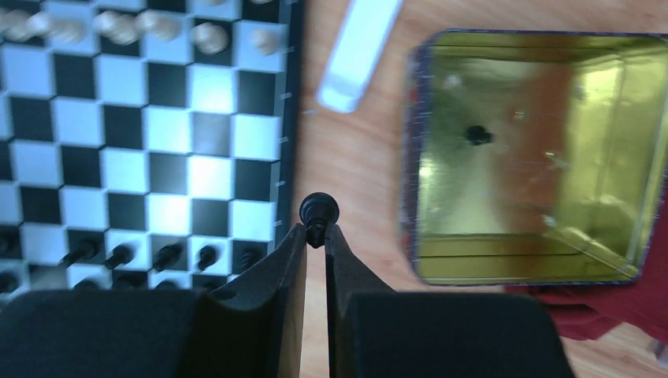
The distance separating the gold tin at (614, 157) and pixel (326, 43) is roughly 24.5 cm.
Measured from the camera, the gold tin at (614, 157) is 26.7 cm away.
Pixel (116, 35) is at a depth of 22.1 cm.
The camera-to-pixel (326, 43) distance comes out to 25.1 cm.
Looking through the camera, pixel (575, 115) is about 26.6 cm away.
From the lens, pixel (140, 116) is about 24.1 cm away.
